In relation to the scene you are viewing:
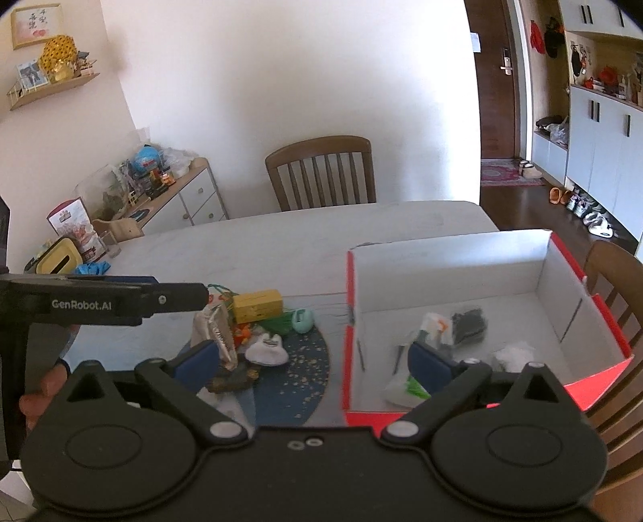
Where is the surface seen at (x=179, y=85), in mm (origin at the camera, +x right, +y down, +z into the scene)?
(-614, -858, 1054)

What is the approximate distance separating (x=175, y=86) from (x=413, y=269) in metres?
1.34

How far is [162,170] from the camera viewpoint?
1.16 m

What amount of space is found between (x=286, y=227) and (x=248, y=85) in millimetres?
837

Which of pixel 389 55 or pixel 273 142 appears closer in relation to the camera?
pixel 389 55

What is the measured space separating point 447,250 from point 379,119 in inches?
39.04

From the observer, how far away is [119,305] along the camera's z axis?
0.405 ft

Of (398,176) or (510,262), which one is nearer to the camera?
(510,262)

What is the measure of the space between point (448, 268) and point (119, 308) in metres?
0.35

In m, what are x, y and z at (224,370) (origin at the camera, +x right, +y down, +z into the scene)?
(-0.118, 0.123, 0.361)

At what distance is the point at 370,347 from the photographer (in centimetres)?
36.1

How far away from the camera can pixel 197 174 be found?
47.78 inches

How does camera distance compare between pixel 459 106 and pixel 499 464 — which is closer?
pixel 499 464

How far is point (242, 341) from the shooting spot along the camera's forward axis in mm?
404

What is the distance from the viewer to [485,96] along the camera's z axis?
2094mm

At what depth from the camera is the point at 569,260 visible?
254mm

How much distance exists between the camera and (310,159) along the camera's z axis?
1208mm

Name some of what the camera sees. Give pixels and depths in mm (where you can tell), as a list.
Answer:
- silver foil bag (215, 333)
- yellow tissue box (60, 257): 665 mm
- glass (111, 243)
- dark blue round mat (297, 370): 359 mm
- wooden chair (322, 173): 1240 mm
- dark grey sock (468, 321): 329 mm
